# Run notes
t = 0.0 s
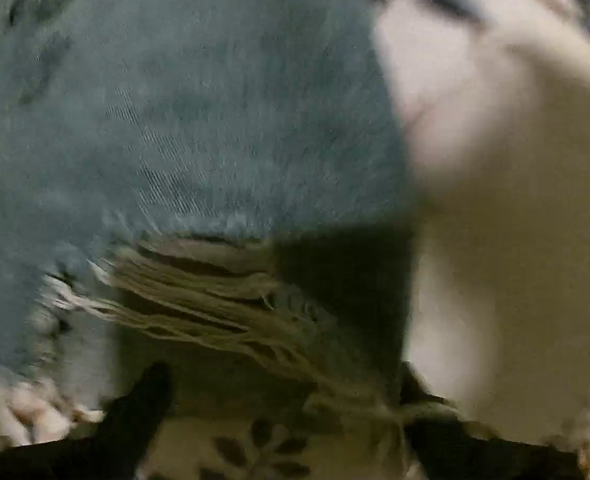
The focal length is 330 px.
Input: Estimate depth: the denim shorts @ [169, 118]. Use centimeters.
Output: 11.0 cm.
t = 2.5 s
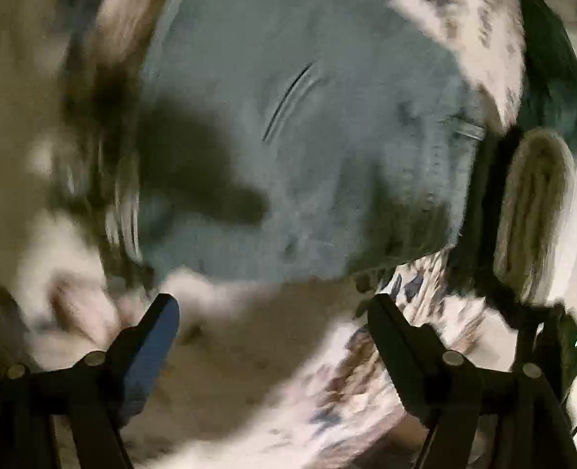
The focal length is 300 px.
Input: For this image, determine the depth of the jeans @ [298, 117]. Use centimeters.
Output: 17.2 cm.
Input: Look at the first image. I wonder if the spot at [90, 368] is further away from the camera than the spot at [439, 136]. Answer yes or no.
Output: Yes.
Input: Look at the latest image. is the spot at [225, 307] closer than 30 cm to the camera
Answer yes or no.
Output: Yes.
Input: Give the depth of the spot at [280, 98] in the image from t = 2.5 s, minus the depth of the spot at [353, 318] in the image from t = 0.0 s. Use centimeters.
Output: 6.3 cm.
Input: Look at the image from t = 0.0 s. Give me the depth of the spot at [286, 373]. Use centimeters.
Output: 10.2 cm.
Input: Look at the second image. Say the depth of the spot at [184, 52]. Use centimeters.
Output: 11.8 cm.
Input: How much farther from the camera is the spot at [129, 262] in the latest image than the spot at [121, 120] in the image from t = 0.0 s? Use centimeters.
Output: 2.5 cm.
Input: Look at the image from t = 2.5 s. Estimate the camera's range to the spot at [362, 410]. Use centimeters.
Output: 42.2 cm.
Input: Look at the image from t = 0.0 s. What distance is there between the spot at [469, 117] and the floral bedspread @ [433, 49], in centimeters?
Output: 2.9 cm.
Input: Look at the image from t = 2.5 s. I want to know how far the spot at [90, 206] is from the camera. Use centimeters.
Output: 11.8 cm.
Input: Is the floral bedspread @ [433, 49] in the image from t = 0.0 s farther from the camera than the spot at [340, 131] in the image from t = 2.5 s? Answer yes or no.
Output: No.
